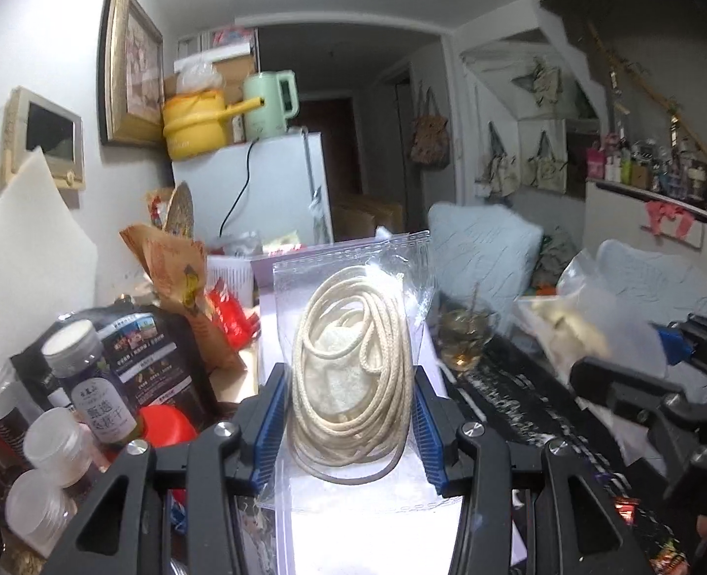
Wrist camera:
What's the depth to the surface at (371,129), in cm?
332.2 centimetres.

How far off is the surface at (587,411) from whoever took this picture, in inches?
13.5 inches.

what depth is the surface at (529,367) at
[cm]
46.9 centimetres.

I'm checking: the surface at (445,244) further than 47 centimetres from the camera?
Yes.

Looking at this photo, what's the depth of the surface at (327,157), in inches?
141.3 inches.

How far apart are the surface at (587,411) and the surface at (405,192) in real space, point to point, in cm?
301.5 centimetres.

